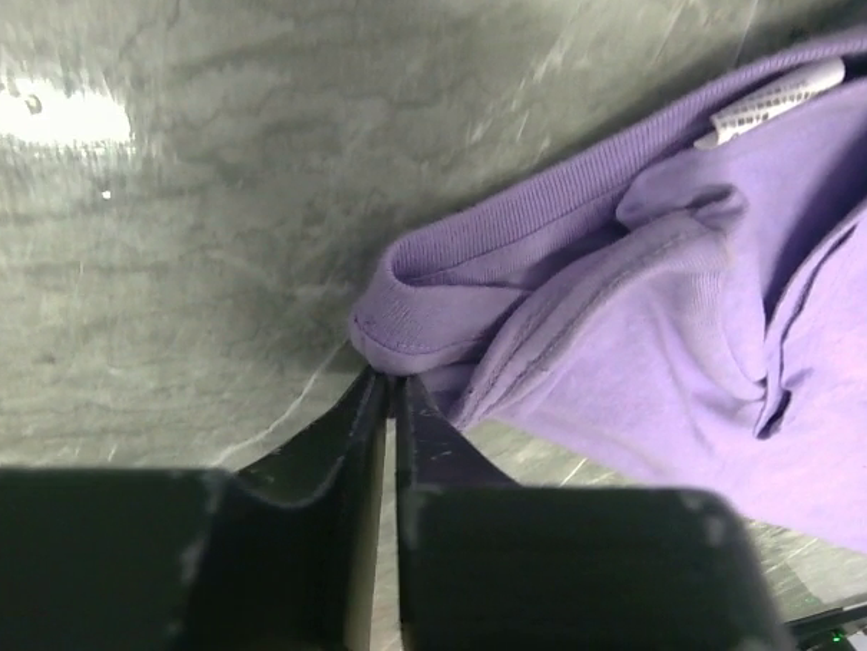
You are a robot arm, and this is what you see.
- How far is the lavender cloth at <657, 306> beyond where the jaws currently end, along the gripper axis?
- 15 mm in the pointing direction.
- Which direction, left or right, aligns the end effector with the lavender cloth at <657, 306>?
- I'd say right.
